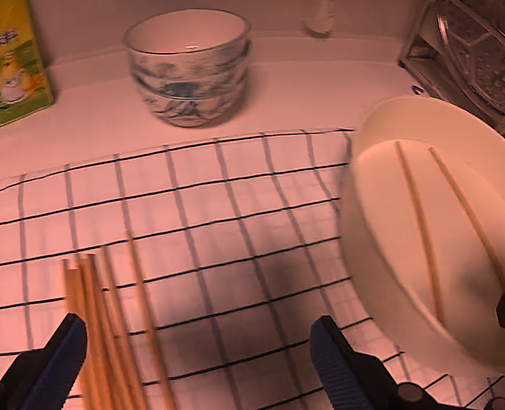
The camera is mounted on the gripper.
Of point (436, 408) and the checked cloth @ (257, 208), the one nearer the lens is point (436, 408).
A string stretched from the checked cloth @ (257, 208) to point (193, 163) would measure 7.3 centimetres.
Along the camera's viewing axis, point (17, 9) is 27.1 centimetres out.
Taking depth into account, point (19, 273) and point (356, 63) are 53.9 centimetres apart.
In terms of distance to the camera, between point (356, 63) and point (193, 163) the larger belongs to point (356, 63).
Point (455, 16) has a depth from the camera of 41.8 centimetres.
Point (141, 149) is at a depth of 31.7 centimetres.
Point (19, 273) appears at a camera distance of 24.1 centimetres.
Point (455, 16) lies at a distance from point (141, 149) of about 49.3 centimetres.
